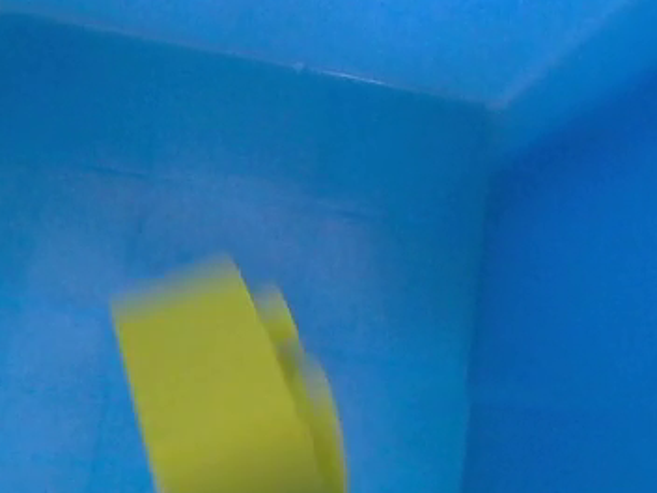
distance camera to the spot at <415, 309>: 18 centimeters.
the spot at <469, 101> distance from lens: 19 centimeters.
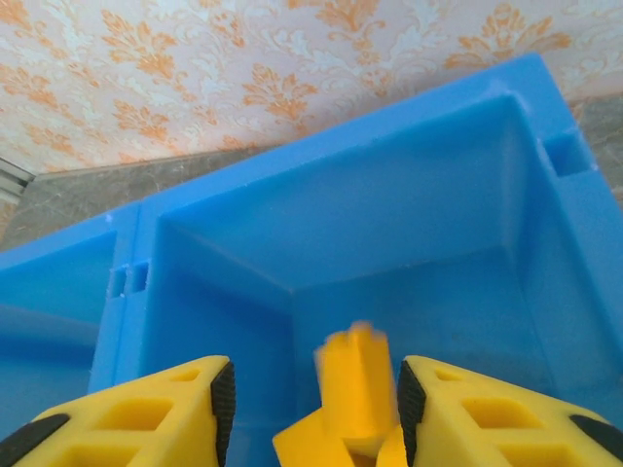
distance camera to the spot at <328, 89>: 25 centimeters.
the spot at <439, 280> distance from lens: 20 centimeters.
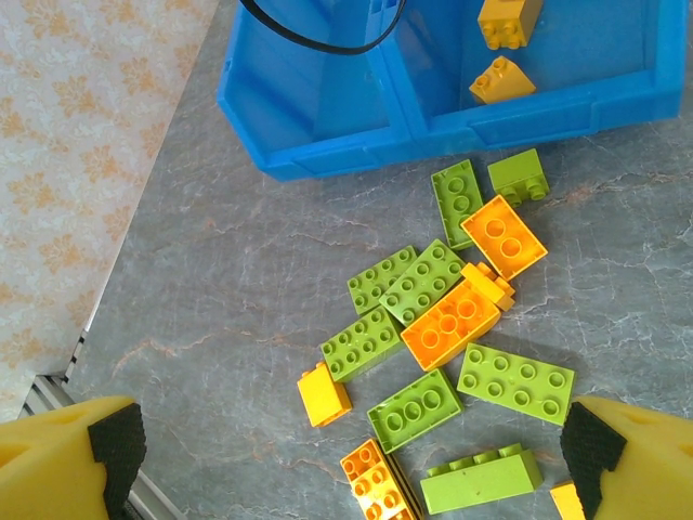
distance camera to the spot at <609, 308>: 26 centimeters.
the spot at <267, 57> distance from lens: 38 centimeters.
